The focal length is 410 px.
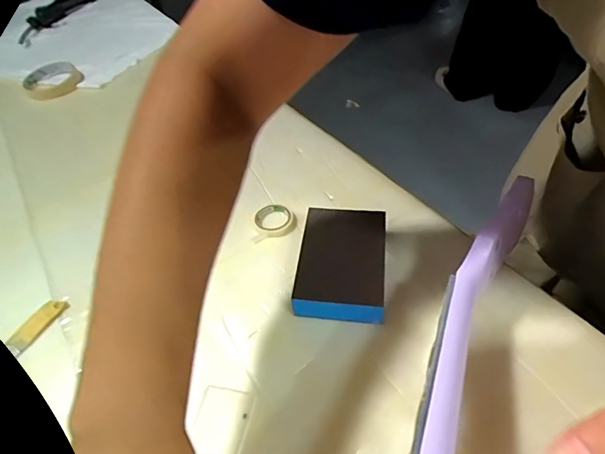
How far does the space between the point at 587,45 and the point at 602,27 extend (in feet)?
0.036

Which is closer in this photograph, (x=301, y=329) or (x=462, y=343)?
(x=462, y=343)

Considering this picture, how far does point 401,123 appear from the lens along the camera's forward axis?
1.701 meters

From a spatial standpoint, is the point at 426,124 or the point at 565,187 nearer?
the point at 565,187

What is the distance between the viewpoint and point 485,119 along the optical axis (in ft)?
5.930

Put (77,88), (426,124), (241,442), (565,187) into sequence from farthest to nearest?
(426,124) > (77,88) > (565,187) > (241,442)

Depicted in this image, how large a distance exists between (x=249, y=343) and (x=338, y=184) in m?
0.190

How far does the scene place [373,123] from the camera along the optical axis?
1.644m

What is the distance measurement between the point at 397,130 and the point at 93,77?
130.0 centimetres

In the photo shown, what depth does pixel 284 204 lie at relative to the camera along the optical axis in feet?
1.350

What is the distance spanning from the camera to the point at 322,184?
0.432 meters

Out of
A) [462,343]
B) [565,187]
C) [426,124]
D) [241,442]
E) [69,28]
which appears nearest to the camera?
[462,343]

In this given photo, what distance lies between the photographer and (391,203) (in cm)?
40.1

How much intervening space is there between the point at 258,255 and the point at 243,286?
0.125ft

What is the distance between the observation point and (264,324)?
325mm

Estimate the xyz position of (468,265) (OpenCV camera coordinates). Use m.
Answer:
(0.115, 0.026, 0.286)

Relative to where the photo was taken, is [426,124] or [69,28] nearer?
[69,28]

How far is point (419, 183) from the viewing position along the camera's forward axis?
1.815m

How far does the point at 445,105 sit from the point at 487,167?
0.347 m

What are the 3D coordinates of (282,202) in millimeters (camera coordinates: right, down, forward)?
(-20, -24, 412)

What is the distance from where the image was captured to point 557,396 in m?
0.270

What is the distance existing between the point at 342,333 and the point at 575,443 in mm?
166

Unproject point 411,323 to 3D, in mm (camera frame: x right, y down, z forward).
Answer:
(83, 73, 315)
